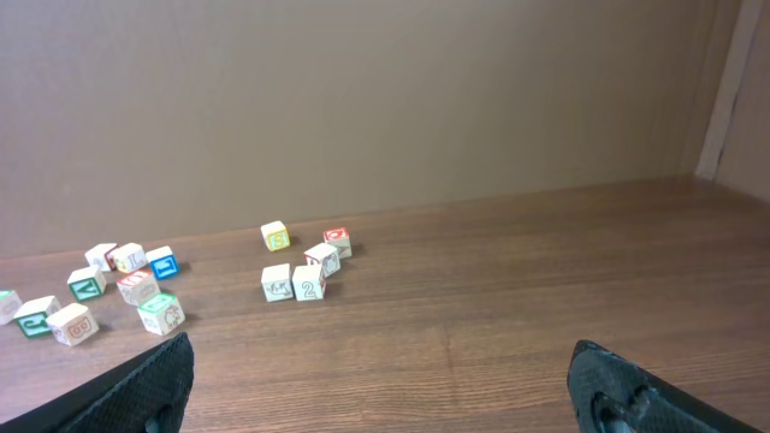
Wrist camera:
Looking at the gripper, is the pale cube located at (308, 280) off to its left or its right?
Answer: That's left.
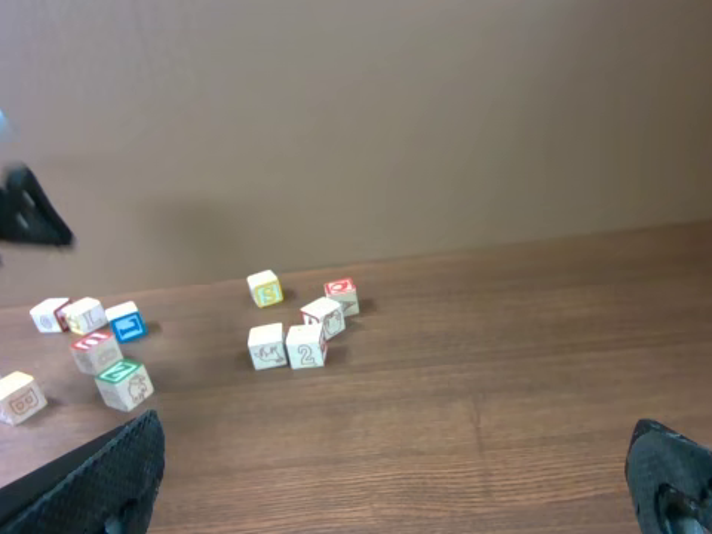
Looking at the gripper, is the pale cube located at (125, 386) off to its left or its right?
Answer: That's left.
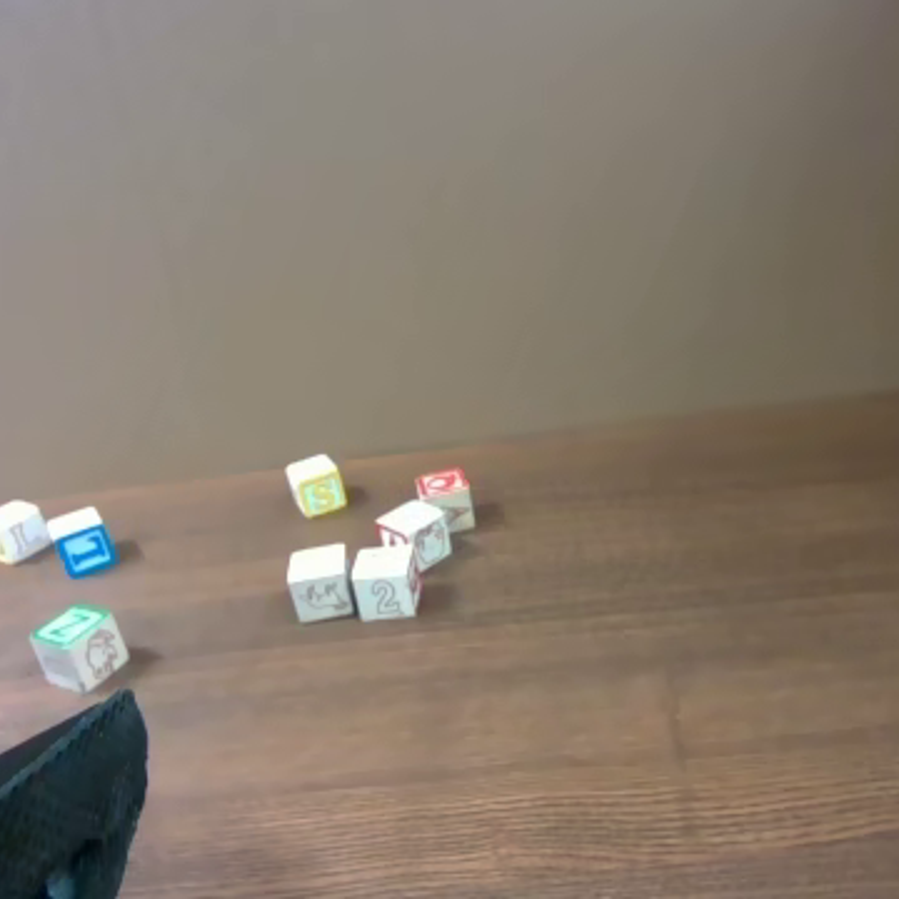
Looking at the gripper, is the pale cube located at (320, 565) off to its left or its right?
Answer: That's left.
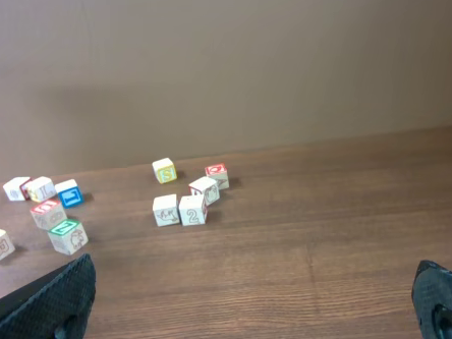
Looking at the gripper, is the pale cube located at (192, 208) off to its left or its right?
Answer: That's left.
